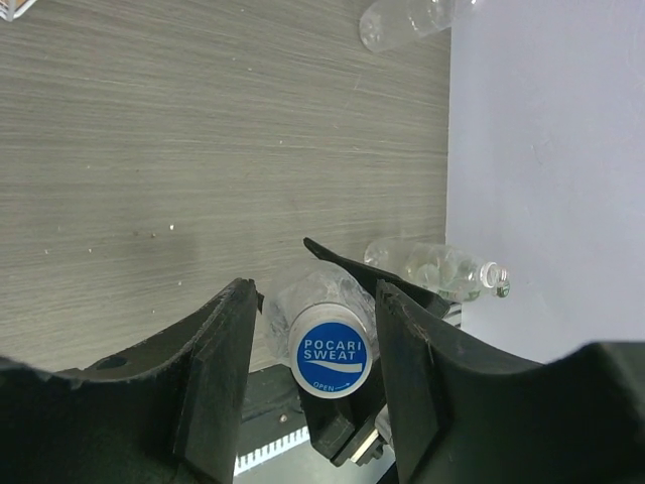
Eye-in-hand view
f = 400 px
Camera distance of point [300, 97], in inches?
20.2 inches
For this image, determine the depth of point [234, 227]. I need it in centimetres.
46.8 centimetres
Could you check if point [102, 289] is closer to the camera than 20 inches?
Yes
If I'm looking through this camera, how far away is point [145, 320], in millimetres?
411 millimetres
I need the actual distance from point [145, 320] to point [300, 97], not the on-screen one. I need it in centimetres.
32.8 centimetres
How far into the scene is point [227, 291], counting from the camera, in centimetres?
13.2 centimetres
